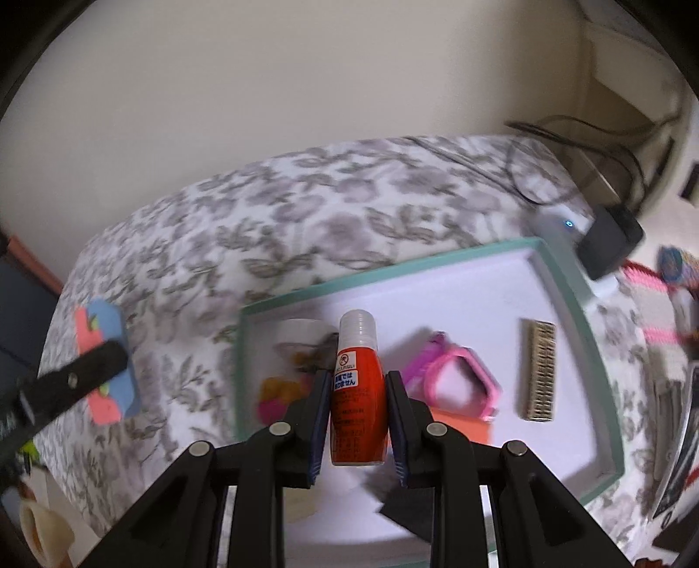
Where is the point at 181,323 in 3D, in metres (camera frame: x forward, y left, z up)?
(0.276, 0.208, -0.019)

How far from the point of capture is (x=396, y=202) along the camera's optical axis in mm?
292

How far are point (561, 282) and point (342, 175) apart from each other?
29.6cm

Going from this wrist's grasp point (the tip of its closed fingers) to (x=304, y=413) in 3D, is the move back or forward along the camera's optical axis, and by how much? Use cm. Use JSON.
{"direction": "back", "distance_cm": 4.0}

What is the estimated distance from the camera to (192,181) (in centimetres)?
43.8

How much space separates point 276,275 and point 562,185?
40.5cm

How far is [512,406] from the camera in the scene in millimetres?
174

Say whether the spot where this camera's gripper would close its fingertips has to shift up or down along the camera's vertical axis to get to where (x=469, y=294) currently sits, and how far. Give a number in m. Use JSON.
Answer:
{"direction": "up", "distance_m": 0.049}

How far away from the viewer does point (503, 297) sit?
216 millimetres

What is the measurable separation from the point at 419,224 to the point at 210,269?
10.09 inches

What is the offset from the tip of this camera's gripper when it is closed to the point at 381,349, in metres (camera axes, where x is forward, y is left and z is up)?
(0.087, -0.021, 0.002)

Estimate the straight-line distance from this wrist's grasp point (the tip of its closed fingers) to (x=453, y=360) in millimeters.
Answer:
104

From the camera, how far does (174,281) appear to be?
12.26 inches

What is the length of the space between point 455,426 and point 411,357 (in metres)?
0.074

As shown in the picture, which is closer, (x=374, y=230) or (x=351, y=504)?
(x=351, y=504)

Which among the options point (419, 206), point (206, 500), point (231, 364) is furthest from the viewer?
point (419, 206)

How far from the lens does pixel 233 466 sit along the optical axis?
6.5cm

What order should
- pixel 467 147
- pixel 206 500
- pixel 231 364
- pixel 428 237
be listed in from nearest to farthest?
pixel 206 500 → pixel 231 364 → pixel 428 237 → pixel 467 147

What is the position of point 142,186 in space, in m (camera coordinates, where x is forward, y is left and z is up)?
(0.432, 0.493, 0.283)

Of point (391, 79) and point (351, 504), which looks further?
point (391, 79)

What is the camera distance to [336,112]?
341mm

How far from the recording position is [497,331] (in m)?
0.203

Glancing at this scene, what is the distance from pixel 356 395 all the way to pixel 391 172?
1.004 feet

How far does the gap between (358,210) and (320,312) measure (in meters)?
0.133

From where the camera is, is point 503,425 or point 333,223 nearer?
point 503,425

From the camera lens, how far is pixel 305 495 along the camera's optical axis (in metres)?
0.134

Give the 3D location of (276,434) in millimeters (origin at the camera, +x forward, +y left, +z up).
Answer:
(75, 24, -39)
